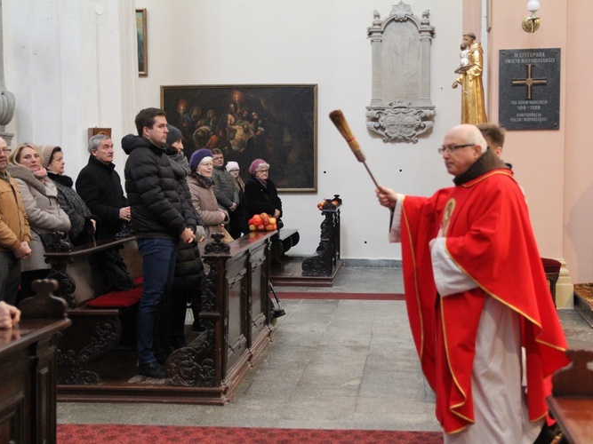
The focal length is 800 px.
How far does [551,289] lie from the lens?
802 centimetres

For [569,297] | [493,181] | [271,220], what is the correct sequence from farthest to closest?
[569,297], [271,220], [493,181]

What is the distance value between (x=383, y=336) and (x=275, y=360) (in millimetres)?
1351

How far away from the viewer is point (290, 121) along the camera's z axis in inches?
508

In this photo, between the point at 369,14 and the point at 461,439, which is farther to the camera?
the point at 369,14

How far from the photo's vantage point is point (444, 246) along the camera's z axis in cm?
374

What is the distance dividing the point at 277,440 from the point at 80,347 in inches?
68.3

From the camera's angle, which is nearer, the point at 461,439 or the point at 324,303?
the point at 461,439

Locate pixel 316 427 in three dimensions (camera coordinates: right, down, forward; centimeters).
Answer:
(12, 124, 480)

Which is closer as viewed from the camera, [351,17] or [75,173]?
[75,173]

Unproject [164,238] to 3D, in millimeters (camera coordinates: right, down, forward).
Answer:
(-904, 113, 5486)

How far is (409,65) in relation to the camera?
492 inches

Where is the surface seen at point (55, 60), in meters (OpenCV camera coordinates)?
(-2.79, -1.87, 9.26)

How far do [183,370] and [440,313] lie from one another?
7.11ft

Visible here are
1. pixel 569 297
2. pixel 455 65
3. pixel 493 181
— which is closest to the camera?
pixel 493 181

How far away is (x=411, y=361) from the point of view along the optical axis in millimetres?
6487

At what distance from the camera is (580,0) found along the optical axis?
8957 mm

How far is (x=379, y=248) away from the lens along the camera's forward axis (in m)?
12.9

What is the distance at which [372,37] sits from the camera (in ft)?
41.2

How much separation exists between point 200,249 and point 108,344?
174cm

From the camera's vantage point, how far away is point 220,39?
42.8ft

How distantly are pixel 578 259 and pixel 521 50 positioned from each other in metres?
2.46

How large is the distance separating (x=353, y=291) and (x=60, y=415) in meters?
5.63
